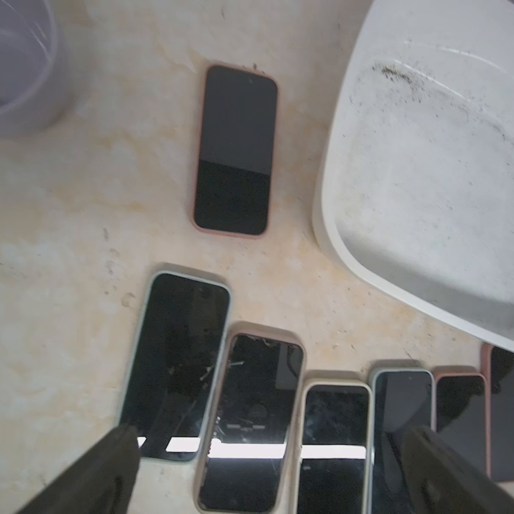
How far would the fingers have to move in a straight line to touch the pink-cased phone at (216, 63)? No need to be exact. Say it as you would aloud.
Thirty centimetres
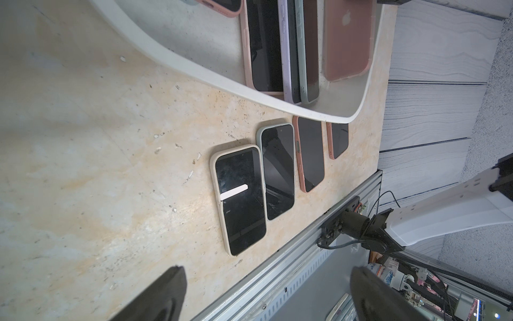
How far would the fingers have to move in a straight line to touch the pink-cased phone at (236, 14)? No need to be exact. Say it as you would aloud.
Twenty-three centimetres
